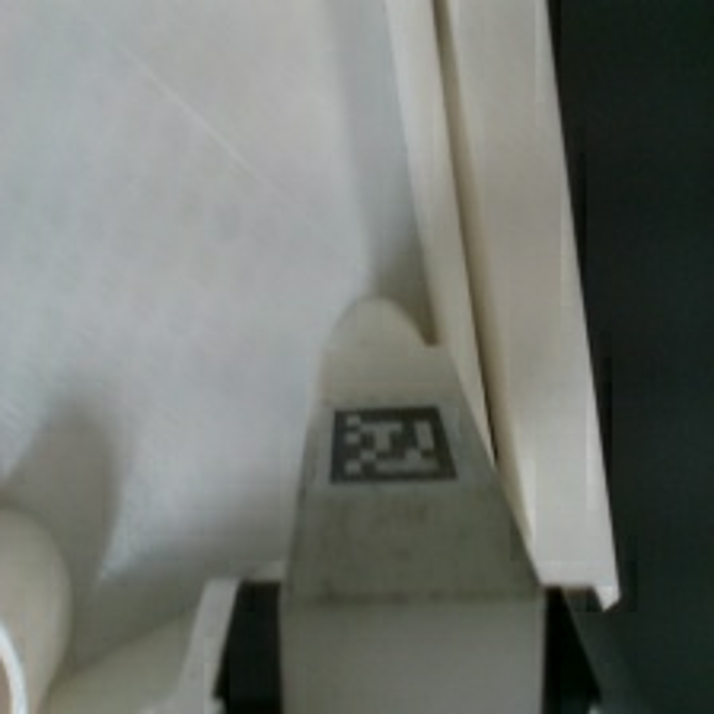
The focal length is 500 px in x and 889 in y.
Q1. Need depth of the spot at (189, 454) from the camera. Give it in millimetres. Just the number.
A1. 147

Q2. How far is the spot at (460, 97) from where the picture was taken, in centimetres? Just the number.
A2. 11.2

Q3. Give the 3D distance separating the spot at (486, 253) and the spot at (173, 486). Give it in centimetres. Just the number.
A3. 9.6

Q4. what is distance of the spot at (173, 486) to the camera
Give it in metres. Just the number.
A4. 0.148

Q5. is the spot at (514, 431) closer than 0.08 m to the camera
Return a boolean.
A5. False

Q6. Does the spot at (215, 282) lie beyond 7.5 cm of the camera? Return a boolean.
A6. True

